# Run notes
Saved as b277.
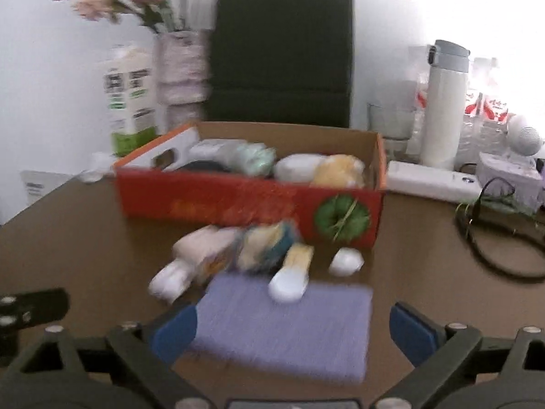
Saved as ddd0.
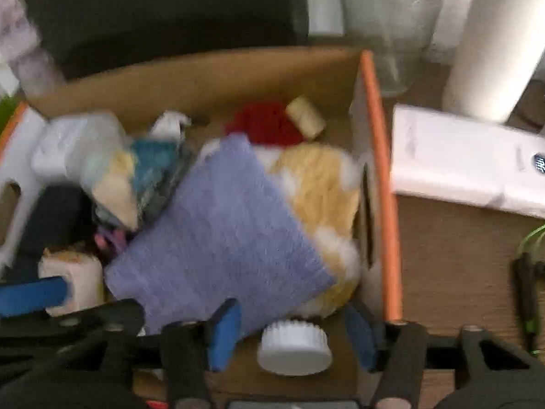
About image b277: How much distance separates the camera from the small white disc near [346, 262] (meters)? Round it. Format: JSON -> {"estimate_m": 0.33}
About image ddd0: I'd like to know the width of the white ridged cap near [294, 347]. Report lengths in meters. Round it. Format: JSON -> {"estimate_m": 0.04}
